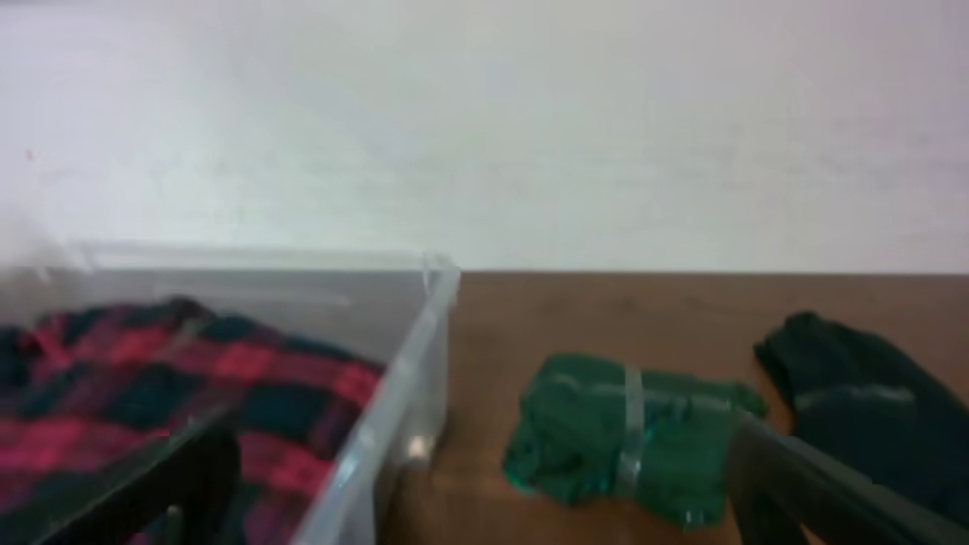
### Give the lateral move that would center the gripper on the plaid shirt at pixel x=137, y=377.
left 21.9 centimetres

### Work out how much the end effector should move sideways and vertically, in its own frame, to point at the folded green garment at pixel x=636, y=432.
right 10.3 centimetres, down 16.2 centimetres

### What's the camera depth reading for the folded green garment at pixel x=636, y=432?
32.6 centimetres

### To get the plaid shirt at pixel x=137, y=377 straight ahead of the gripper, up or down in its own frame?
down

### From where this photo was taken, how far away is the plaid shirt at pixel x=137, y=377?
30.9 centimetres

